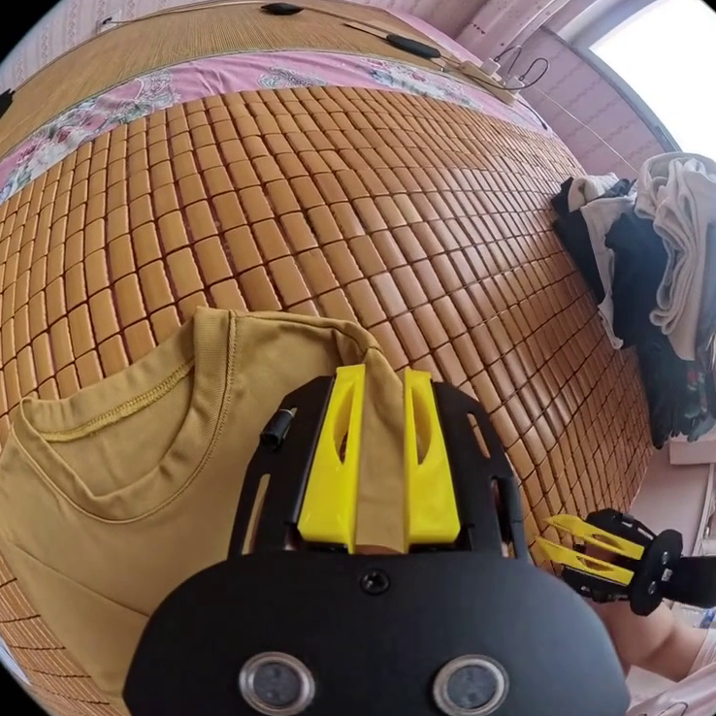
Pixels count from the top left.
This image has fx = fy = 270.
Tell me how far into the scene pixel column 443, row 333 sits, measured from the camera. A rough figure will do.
~238 millimeters

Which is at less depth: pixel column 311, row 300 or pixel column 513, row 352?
pixel column 311, row 300

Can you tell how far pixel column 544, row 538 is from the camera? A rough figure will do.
~214 millimeters

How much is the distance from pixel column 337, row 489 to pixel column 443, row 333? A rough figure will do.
~195 millimeters

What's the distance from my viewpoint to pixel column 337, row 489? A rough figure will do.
~71 millimeters

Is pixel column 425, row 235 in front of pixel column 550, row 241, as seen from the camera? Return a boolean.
true

